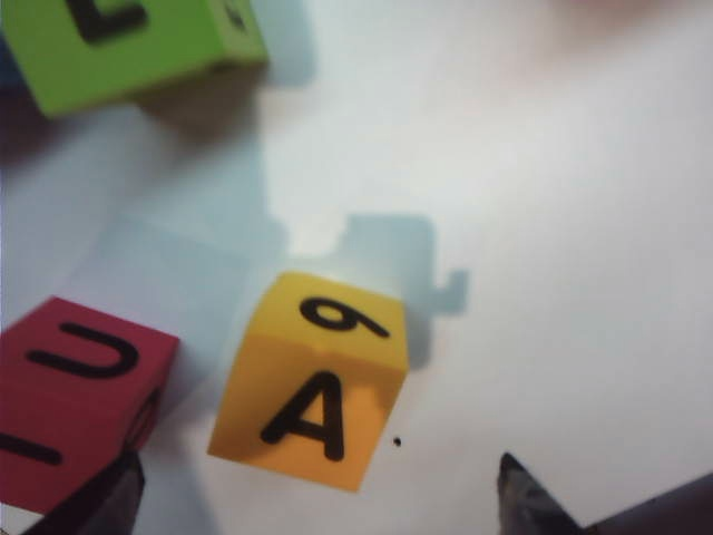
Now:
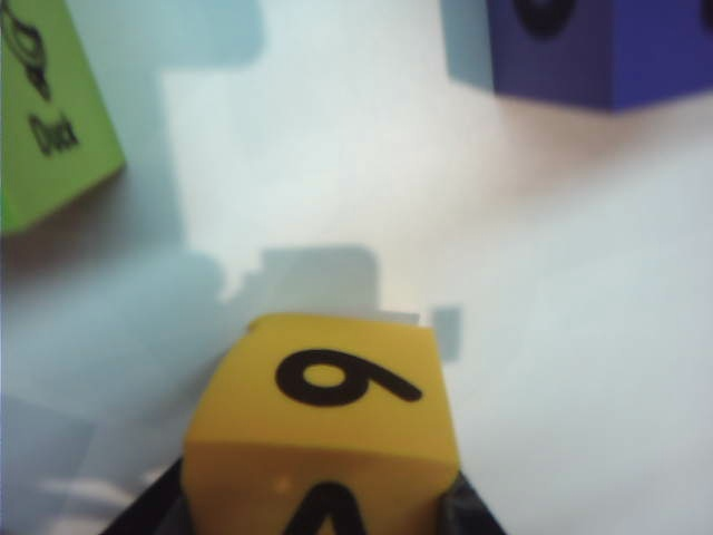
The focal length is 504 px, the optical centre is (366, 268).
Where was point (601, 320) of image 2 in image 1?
[662, 161]
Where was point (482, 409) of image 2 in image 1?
[557, 251]
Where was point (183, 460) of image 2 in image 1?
on the gripper
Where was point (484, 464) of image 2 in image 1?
[562, 304]
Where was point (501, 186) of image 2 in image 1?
[558, 41]
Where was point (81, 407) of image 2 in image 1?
[243, 248]
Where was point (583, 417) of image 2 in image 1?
[654, 258]
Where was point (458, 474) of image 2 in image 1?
on the gripper
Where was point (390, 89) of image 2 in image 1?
out of view
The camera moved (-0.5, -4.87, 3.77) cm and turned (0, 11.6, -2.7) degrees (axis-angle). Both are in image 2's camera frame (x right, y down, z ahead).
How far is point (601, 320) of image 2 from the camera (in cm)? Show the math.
In image 1: (662, 161)
Lens distortion: small
Corrected for the turn = (662, 161) rotated by (0, -11.6, 2.7) degrees = (542, 181)
Parallax in y = 181 − 320 = -139 px
Pixels from centre = 181 − 268 = -87 px
Depth = (focal length × move down − pixels from centre × move ahead) / parallax = (504 × (-4.87) − (-87) × 3.77) / (-139) = (-2454.48 − (-327.99)) / (-139) = -2126.49 / (-139) = 15.3 cm
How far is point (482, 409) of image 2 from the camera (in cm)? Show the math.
In image 1: (557, 251)
Lens distortion: small
Corrected for the turn = (557, 251) rotated by (0, -11.6, 2.7) degrees = (448, 258)
Parallax in y = 258 − 409 = -151 px
Pixels from centre = 258 − 268 = -10 px
Depth = (focal length × move down − pixels from centre × move ahead) / parallax = (504 × (-4.87) − (-10) × 3.77) / (-151) = (-2454.48 − (-37.7)) / (-151) = -2416.78 / (-151) = 16.0 cm
